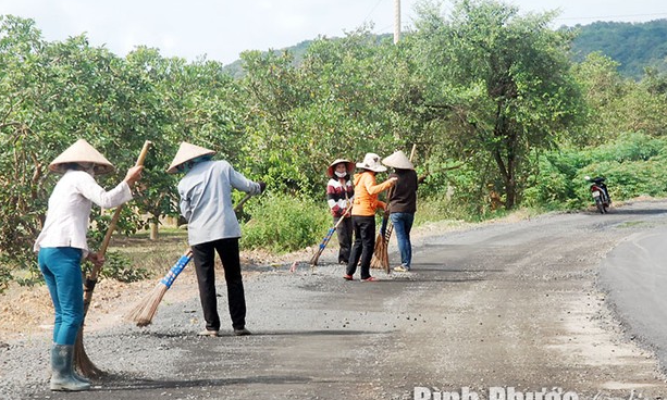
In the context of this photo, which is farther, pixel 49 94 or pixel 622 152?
pixel 622 152

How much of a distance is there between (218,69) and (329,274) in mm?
33177

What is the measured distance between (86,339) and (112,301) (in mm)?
3069

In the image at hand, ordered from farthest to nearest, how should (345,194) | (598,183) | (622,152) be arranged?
(622,152) > (598,183) > (345,194)

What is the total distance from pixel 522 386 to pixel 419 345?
1.97 metres

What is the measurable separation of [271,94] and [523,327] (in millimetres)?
22644

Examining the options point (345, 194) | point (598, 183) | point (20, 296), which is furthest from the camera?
point (598, 183)

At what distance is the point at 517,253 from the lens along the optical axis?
60.5 feet

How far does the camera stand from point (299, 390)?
6973 millimetres

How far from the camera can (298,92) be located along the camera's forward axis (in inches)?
1239

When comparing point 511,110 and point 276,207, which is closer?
point 276,207

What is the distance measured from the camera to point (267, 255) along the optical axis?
784 inches

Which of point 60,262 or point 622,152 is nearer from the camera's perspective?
point 60,262

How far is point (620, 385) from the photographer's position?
23.3ft

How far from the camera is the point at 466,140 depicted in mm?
32819

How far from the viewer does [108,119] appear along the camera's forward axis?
15.4 m

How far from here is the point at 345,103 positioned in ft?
95.9

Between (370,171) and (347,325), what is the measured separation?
4462mm

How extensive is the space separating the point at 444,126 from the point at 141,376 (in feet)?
84.8

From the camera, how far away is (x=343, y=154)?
26.8 meters

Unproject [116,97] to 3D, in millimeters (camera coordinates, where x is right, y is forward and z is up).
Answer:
(-3365, 15408, 1598)

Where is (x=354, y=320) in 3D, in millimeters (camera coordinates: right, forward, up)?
(219, 10505, -1274)

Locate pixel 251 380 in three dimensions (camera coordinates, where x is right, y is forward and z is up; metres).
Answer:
(-0.61, 7.36, -1.35)
